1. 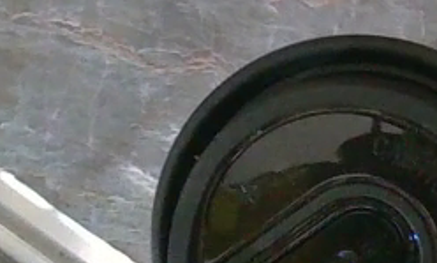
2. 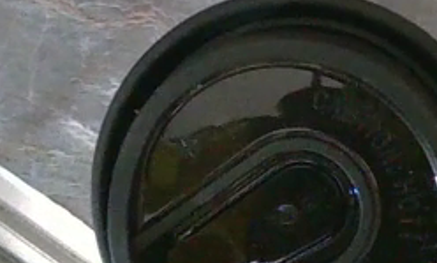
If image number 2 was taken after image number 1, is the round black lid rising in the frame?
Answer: Yes.
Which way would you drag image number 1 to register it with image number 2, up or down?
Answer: Up.
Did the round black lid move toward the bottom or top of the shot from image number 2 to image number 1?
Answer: Bottom.
